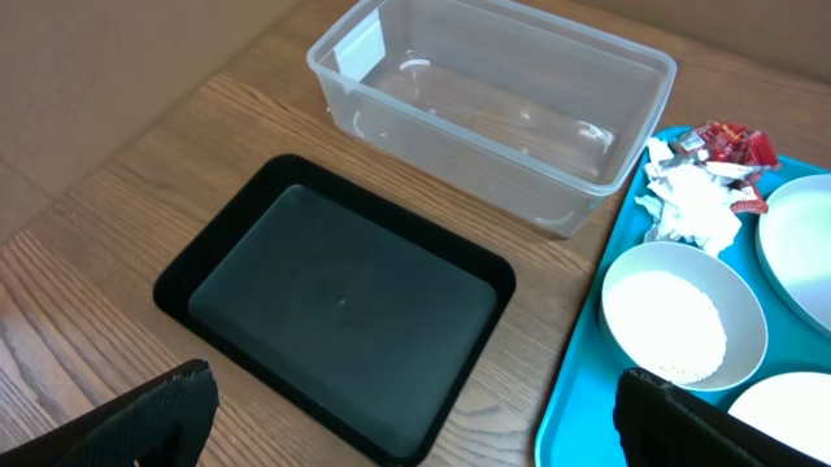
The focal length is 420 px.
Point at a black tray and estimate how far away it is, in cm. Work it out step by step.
Location: (344, 297)
Endpoints: (200, 233), (466, 374)
Apparent size = √((466 - 200)² + (374 - 233)²) = 301 px
Actual size ≈ 27.1 cm
Depth = focal length × actual size / apparent size = 420 × 27.1 / 301 = 37.8 cm
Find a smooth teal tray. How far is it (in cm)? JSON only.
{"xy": [578, 441], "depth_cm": 32.5}
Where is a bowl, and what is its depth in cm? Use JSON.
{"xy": [677, 258], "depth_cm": 36.0}
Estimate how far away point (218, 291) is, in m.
0.399
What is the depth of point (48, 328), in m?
0.389
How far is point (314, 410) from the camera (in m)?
0.344
